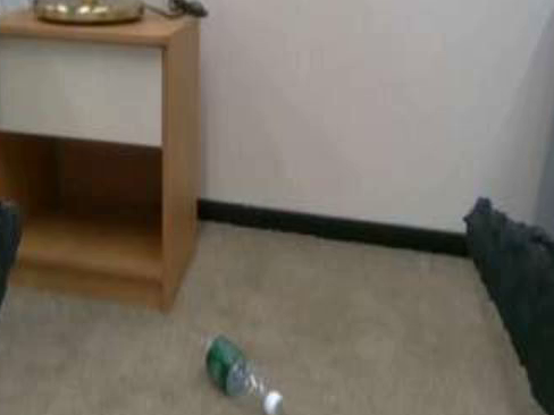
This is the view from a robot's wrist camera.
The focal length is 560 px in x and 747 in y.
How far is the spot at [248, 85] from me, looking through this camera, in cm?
Approximately 138.1 cm.
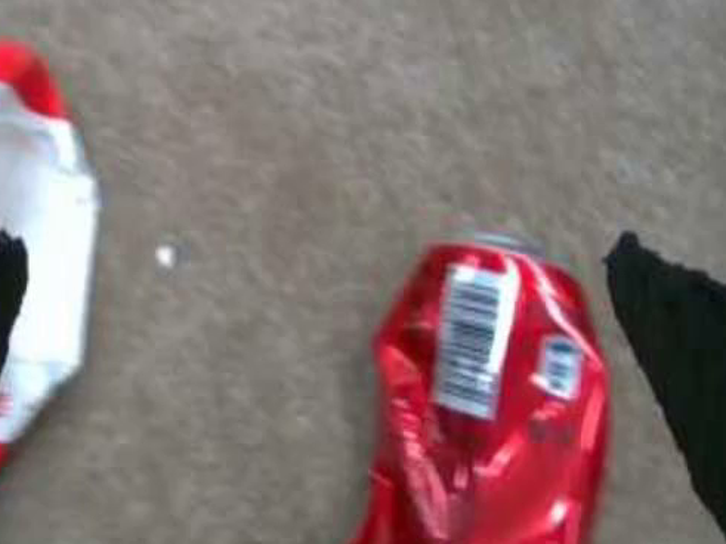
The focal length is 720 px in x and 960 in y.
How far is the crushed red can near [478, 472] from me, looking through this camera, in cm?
Approximately 21.4 cm.
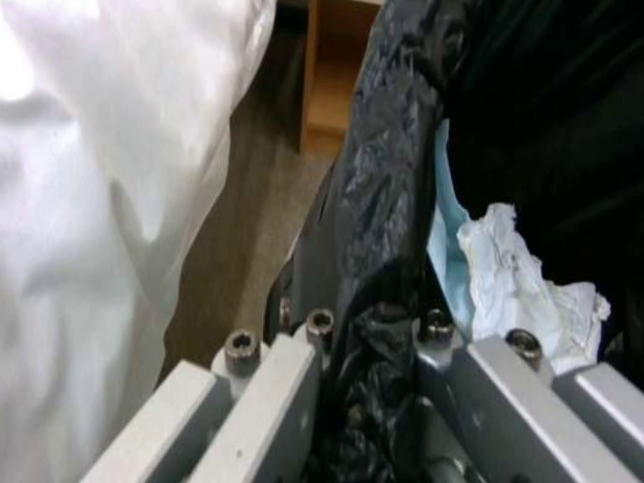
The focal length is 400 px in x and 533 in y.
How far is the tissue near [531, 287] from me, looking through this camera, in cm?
Approximately 19.7 cm.
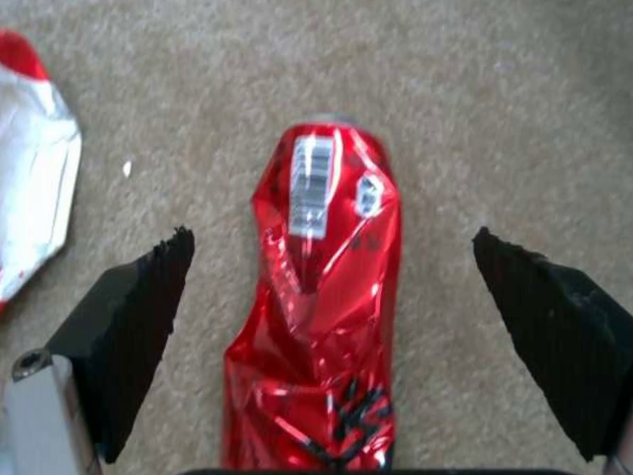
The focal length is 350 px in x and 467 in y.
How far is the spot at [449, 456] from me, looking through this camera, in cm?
Approximately 17.3 cm.
